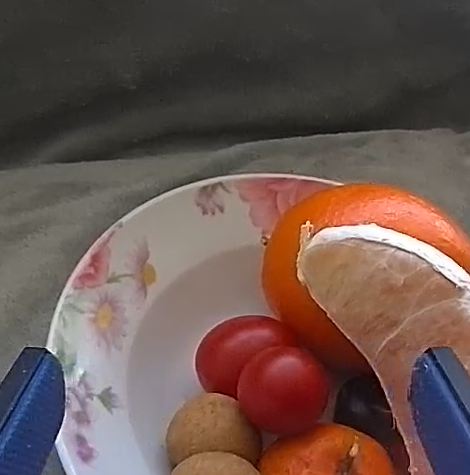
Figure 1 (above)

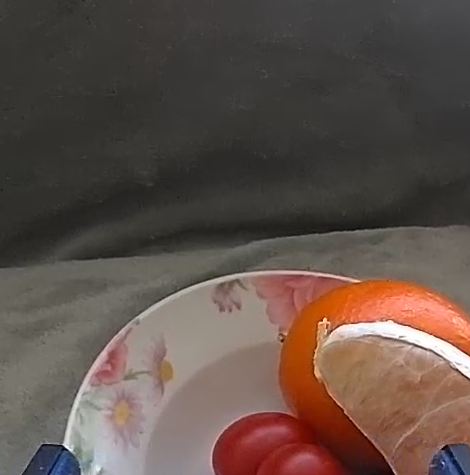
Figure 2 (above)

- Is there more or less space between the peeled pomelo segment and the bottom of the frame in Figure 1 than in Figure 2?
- More.
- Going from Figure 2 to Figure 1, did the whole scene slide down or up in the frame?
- Up.
